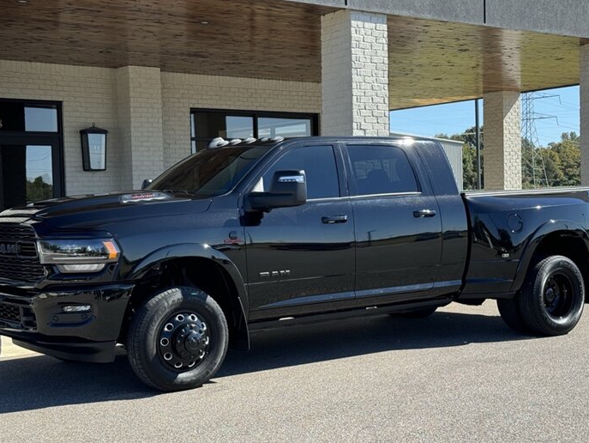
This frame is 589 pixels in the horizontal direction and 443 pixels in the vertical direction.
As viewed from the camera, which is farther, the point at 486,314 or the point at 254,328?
the point at 486,314

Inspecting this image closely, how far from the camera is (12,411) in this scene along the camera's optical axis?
6180mm

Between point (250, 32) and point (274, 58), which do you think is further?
point (274, 58)

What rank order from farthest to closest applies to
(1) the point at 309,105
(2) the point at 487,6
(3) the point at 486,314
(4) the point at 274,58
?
(1) the point at 309,105, (4) the point at 274,58, (2) the point at 487,6, (3) the point at 486,314

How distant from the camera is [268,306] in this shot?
7057 millimetres

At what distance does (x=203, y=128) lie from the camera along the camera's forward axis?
17.2 meters

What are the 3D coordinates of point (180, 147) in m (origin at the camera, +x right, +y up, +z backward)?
(-2.20, 1.43, -16.67)

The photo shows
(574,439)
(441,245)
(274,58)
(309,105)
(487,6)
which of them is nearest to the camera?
(574,439)

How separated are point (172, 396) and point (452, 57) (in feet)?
34.8

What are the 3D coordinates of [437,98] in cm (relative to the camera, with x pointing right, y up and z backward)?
(367, 316, -2209)

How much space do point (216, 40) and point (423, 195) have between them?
21.3ft

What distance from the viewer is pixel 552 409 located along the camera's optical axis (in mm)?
5779

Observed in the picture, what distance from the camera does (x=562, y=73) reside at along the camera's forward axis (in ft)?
59.1

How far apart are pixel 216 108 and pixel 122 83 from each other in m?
2.19

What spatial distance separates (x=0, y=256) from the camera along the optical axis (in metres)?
6.80

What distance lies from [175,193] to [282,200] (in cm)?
105

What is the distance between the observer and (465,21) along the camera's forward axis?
40.1 ft

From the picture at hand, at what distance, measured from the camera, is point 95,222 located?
249 inches

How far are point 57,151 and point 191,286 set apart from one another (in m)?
9.34

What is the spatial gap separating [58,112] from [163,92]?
2017 mm

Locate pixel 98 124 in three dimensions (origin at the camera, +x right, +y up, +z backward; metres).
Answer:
(-3.57, 1.77, -15.68)

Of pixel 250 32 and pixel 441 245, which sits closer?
pixel 441 245

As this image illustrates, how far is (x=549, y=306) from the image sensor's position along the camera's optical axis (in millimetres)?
8868
